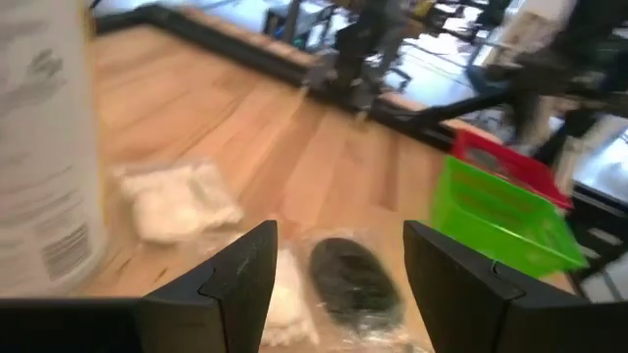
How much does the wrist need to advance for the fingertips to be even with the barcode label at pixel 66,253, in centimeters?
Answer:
6.2cm.
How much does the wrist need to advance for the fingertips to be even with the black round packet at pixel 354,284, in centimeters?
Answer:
13.6cm.
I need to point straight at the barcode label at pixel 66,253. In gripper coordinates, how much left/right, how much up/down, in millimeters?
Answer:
157mm left and 49mm down.
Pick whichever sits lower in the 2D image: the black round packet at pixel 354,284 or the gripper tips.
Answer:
The black round packet at pixel 354,284.
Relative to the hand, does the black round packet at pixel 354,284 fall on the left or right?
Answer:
Right.
